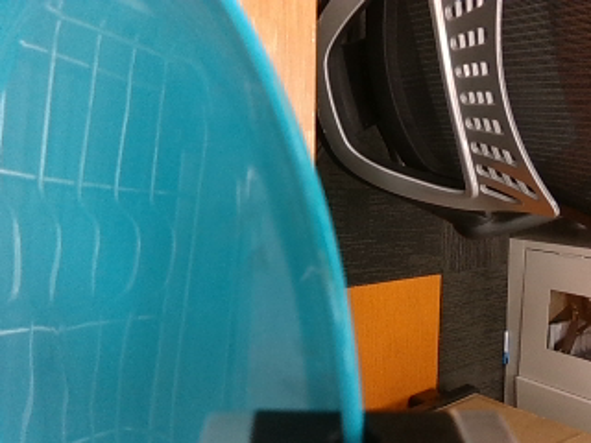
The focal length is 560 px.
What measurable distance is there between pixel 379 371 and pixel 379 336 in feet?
0.33

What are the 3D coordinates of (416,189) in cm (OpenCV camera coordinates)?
(18.1, -5.1, 91.8)

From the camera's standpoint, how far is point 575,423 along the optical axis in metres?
1.77

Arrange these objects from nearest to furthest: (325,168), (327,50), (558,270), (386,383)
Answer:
(327,50), (325,168), (386,383), (558,270)

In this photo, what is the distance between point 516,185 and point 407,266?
2.769ft

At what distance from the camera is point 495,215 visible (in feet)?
3.10

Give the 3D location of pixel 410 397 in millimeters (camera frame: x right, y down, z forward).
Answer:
(309, 519, 1660)

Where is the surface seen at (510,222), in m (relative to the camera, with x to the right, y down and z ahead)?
(0.345, 0.003, 0.953)

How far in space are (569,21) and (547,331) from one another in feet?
4.63

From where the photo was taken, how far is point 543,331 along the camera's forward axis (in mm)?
1856

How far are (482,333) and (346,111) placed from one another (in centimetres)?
116.5

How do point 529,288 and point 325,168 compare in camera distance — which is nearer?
point 325,168

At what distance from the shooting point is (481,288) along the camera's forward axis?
5.979 ft

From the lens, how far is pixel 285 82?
450 millimetres

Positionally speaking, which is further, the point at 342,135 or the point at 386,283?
the point at 386,283

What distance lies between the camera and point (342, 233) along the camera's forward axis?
1.45 meters

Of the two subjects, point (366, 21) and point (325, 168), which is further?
point (325, 168)

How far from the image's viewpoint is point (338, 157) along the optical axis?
3.145 ft

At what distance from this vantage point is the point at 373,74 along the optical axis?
3.003ft

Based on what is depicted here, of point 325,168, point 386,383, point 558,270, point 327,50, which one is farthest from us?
point 558,270

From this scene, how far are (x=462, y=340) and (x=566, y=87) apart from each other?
4.043ft

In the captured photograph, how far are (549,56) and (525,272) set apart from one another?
1.29m

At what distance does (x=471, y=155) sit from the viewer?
31.97 inches
